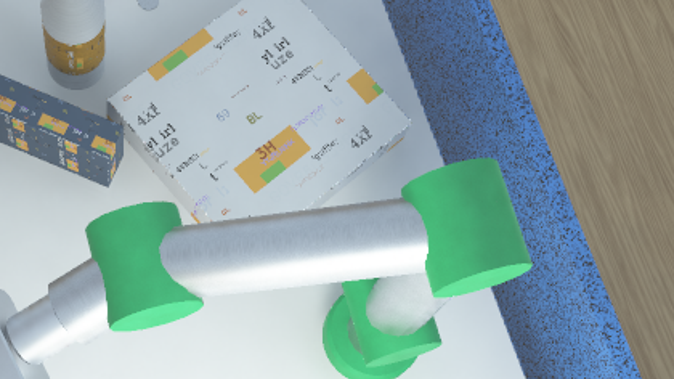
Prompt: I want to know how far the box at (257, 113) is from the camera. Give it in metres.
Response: 1.33 m.

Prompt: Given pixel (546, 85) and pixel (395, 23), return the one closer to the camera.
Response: Pixel (395, 23).

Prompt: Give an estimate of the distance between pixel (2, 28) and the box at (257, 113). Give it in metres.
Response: 0.29 m.

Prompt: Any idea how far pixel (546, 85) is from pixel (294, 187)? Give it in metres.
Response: 1.11 m.

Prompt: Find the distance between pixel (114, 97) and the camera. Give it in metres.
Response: 1.31 m.

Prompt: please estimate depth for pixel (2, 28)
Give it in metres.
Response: 1.37 m.

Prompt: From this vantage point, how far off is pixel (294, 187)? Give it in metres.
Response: 1.32 m.

